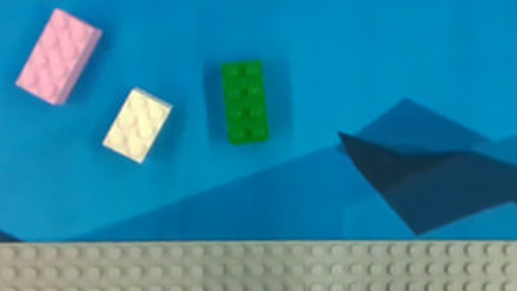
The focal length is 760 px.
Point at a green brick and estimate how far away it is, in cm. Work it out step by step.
Position in the image: (244, 73)
Opposite edges: (241, 63), (248, 142)
Apparent size = sqrt((248 - 241)^2 + (142 - 63)^2) = 79 px
Physical size ≈ 3.1 cm
Depth = focal length * physical size / apparent size = 760 * 3.1 / 79 = 29.8 cm
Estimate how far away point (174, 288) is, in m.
0.307
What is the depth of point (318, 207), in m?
0.308
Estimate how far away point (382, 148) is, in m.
0.308
